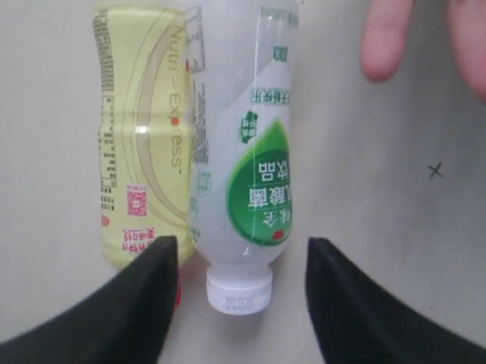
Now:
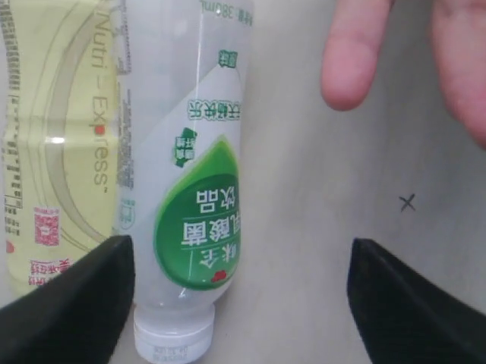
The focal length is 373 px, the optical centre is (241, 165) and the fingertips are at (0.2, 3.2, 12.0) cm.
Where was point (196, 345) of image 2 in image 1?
[259, 298]
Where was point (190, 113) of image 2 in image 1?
[252, 99]
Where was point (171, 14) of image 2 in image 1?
[236, 20]
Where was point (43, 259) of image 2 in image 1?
[134, 228]
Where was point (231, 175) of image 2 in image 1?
[284, 151]
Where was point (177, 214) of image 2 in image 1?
[244, 182]
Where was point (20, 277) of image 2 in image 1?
[115, 244]
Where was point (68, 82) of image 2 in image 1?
[152, 82]
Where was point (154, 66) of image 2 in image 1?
[224, 62]
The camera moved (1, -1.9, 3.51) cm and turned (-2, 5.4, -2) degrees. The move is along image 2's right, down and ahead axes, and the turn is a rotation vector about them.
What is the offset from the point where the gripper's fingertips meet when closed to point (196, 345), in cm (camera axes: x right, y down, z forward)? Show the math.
Same point in image 1: (259, 298)
Lens distortion: small
Corrected for the turn = (259, 298) rotated by (2, -5.4, 2) degrees = (219, 283)
Shift in y = 283 - 345 = -62 px
Pixels from centre = 283 - 165 = 118 px
Depth = (focal length * move down - pixels from centre * move ahead) / shift = (373 * (-1.9) - 118 * 3.51) / (-62) = (-708.7 - 414.18) / (-62) = -1122.88 / (-62) = 18.1 cm
Right of the camera = (x - centre x) * depth / focal length = (196 - 241) * 18.1 / 373 = -2.2 cm
Down from the camera = (y - centre y) * depth / focal length = (345 - 165) * 18.1 / 373 = 8.7 cm
From the fingertips = (right, down, depth) - fingertips = (-2.2, 8.7, 18.1) - (0.2, 3.2, 12.0) = (-2.4, 5.5, 6.1) cm
Between the fingers? no
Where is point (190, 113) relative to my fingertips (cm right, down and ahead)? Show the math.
Same point in image 1: (252, 99)
Lens distortion: small
Corrected for the turn = (252, 99) rotated by (2, -5.4, 2) degrees = (219, 85)
Shift in x = 219 - 190 = 29 px
Pixels from centre = 219 - 241 = -22 px
Depth = (focal length * move right - pixels from centre * move ahead) / shift = (373 * 1 - (-22) * 3.51) / 29 = (373 - (-77.22)) / 29 = 450.22 / 29 = 15.5 cm
Right of the camera = (x - centre x) * depth / focal length = (190 - 241) * 15.5 / 373 = -2.1 cm
Down from the camera = (y - centre y) * depth / focal length = (113 - 165) * 15.5 / 373 = -2.2 cm
From the fingertips = (right, down, depth) - fingertips = (-2.1, -2.2, 15.5) - (0.2, 3.2, 12.0) = (-2.3, -5.4, 3.5) cm
Between the fingers? no
